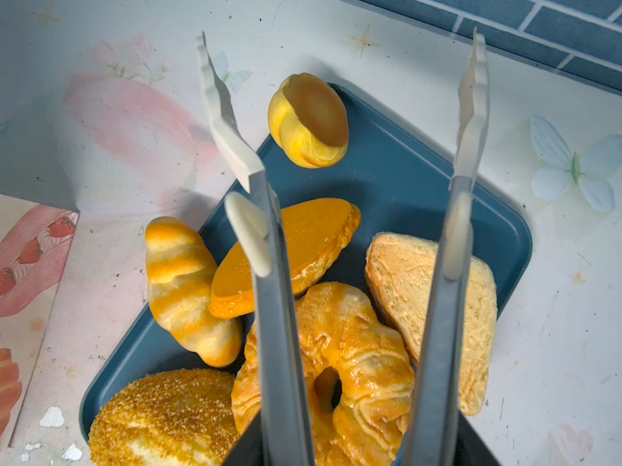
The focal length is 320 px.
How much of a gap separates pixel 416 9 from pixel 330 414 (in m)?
0.386

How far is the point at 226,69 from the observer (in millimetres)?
348

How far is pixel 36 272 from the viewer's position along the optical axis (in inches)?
12.44

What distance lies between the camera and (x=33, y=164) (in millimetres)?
352

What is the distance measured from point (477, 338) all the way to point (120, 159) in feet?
1.202

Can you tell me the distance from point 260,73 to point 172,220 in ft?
0.546

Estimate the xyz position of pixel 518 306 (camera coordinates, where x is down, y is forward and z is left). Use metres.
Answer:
(0.068, 0.291, -0.205)

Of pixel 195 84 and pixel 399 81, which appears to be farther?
pixel 195 84

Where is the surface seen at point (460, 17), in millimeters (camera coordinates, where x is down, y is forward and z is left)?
(-214, 324, -160)

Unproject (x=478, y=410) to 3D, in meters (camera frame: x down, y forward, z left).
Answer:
(0.129, 0.230, -0.130)

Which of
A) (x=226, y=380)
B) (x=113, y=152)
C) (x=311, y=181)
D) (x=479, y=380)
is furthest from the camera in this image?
(x=113, y=152)

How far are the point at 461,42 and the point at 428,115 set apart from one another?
85 millimetres

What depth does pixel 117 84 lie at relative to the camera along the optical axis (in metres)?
0.355

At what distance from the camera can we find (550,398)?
27.8 cm

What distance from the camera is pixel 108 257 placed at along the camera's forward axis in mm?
336

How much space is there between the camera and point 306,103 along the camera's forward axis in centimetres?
27.3

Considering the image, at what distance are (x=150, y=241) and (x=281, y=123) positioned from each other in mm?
145

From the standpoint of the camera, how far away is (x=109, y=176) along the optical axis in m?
0.345

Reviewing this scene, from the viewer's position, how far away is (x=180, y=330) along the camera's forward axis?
0.912 ft

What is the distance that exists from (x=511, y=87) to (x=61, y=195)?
0.465 meters

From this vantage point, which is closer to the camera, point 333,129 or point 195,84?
point 333,129

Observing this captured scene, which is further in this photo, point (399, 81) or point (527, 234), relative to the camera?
point (399, 81)

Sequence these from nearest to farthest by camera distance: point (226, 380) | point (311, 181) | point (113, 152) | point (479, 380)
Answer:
point (479, 380) → point (226, 380) → point (311, 181) → point (113, 152)
